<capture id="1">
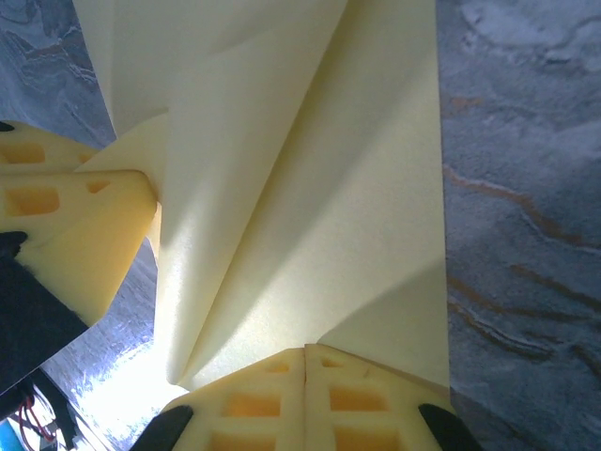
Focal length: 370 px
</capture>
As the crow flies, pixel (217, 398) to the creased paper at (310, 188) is 44 mm.
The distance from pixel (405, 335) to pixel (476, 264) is 22 mm.
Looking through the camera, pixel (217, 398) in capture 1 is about 67 mm away.
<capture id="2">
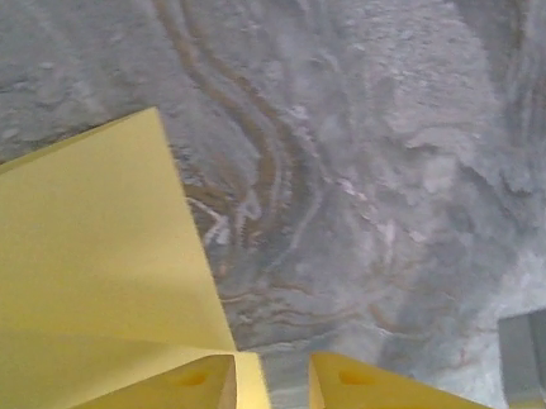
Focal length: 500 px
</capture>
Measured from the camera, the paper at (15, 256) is 98 mm away.
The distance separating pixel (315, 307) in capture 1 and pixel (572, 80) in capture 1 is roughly 63 mm.
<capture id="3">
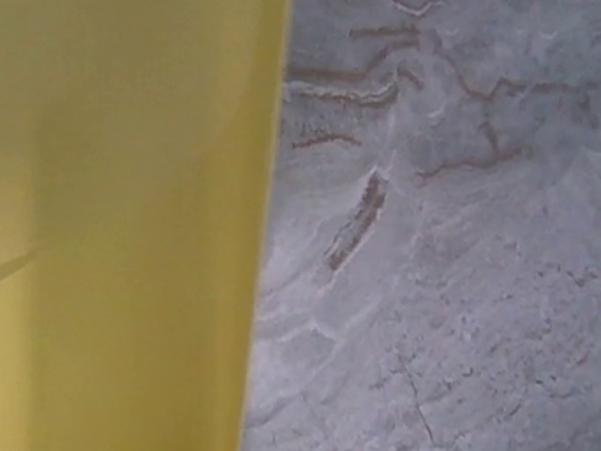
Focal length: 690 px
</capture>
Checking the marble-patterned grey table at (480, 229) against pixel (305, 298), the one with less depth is pixel (305, 298).
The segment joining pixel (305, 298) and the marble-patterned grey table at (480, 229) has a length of 58 mm.
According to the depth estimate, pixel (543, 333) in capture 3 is 179 mm from the camera.
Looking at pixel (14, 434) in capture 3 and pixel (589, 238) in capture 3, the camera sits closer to pixel (14, 434) in capture 3.
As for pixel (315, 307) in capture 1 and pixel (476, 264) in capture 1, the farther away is pixel (315, 307) in capture 1.
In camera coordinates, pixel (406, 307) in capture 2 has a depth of 203 mm.
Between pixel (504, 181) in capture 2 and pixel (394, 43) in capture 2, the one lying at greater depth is pixel (504, 181) in capture 2.
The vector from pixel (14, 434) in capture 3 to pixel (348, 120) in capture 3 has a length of 84 mm.
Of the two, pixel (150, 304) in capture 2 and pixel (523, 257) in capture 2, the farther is pixel (523, 257) in capture 2.
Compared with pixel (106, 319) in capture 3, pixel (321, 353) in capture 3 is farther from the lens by 30 mm.
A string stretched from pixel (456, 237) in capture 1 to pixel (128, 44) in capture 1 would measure 94 mm.
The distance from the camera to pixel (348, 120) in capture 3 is 136 mm.
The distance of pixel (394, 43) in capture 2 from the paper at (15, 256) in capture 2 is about 135 mm.
